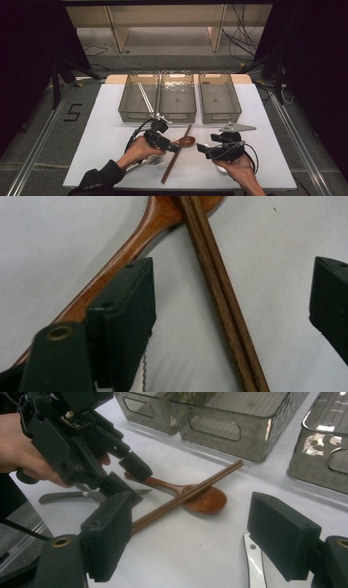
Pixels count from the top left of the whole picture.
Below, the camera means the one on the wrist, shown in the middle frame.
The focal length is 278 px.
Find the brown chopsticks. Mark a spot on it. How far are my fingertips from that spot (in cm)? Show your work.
Where the fingertips would meet: pixel (234, 275), depth ≈ 11.4 cm
Brown chopsticks: pixel (197, 226), depth ≈ 14.3 cm
Forward = object depth − fingertip depth = 14.3 − 11.4 = 2.9 cm
Right of the fingertips ≈ -1.7 cm
Down from the fingertips ≈ -2.4 cm
Straight-line distance = √(forward² + right² + down²) = √(2.9² + (-1.7)² + (-2.4)²) = 4.1 cm
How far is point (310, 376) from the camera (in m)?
0.172
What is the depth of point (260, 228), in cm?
17.6
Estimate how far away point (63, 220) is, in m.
0.131
